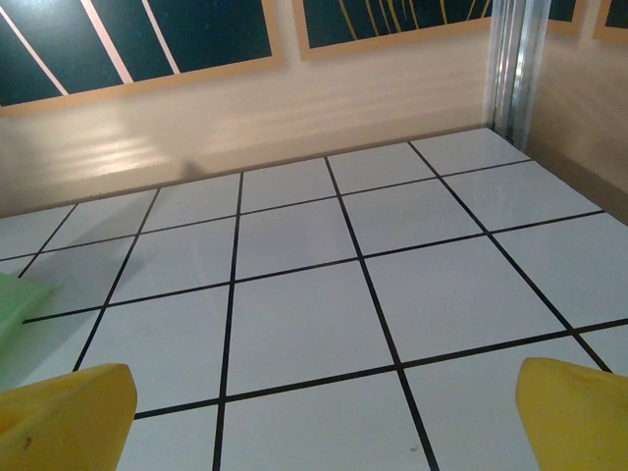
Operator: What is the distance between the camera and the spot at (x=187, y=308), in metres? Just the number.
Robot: 0.281
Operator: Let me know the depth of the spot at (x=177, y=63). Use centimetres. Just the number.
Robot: 42.4
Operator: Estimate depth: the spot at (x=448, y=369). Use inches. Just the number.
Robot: 8.3
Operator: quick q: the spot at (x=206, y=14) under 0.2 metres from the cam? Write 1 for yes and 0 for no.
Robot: 0
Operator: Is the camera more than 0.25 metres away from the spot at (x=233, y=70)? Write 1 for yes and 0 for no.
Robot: 1
